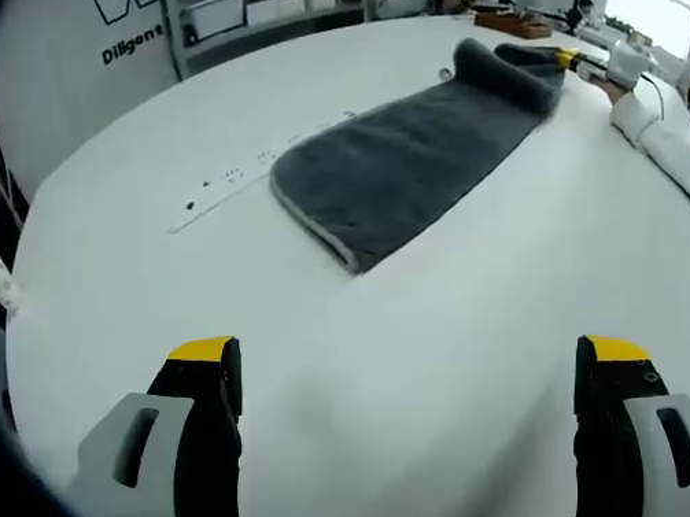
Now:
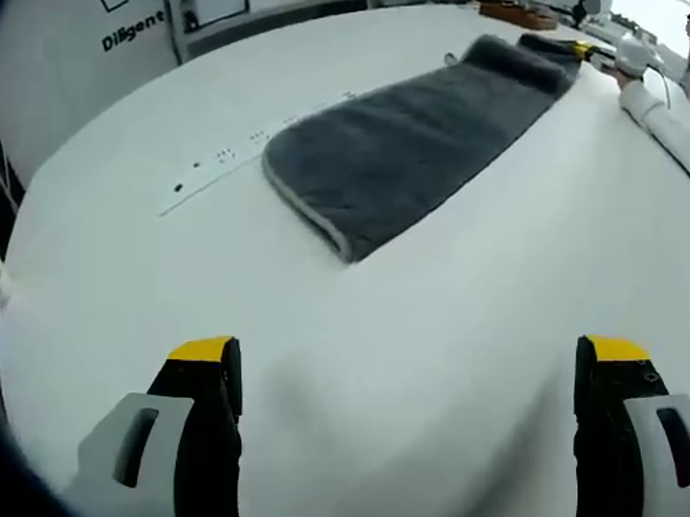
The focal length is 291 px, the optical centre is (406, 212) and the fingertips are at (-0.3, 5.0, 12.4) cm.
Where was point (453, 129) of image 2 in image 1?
[448, 146]
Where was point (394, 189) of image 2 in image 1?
[394, 206]
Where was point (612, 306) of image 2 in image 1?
[606, 316]
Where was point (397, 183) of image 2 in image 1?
[396, 200]
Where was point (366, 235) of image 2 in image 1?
[371, 249]
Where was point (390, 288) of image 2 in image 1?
[393, 298]
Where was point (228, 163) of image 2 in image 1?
[237, 183]
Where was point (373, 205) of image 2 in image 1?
[375, 221]
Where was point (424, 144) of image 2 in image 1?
[421, 162]
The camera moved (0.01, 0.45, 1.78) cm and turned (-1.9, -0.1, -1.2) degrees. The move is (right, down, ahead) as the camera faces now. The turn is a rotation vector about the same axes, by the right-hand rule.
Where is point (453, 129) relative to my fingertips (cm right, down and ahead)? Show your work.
Match in image 1: (448, 146)
Lens distortion: small
Without the rotation = (448, 146) rotated by (1.9, 0.1, 1.2) degrees = (450, 137)
Parallax in y = 137 - 129 = 8 px, too small to triangulate
Depth ≈ 28.2 cm
Right of the camera ≈ 4.7 cm
Down from the camera ≈ -8.4 cm
From the fingertips = (right, down, depth) - fingertips = (4.7, -8.4, 28.2) - (-0.3, 5.0, 12.4) = (5.0, -13.4, 15.8) cm
Would the fingertips close on that exact spot? no
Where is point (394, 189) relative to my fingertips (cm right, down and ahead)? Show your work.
Match in image 1: (394, 206)
Lens distortion: small
Without the rotation = (394, 206) rotated by (1.9, 0.1, 1.2) degrees = (395, 196)
Parallax in y = 196 - 189 = 7 px, too small to triangulate
Depth ≈ 22.1 cm
Right of the camera = (x - centre x) · depth / focal length = (394 - 406) · 22.1 / 291 = -0.9 cm
Down from the camera = (y - centre y) · depth / focal length = (189 - 212) · 22.1 / 291 = -1.7 cm
From the fingertips = (right, down, depth) - fingertips = (-0.9, -1.7, 22.1) - (-0.3, 5.0, 12.4) = (-0.6, -6.7, 9.7) cm
Would the fingertips close on that exact spot? no
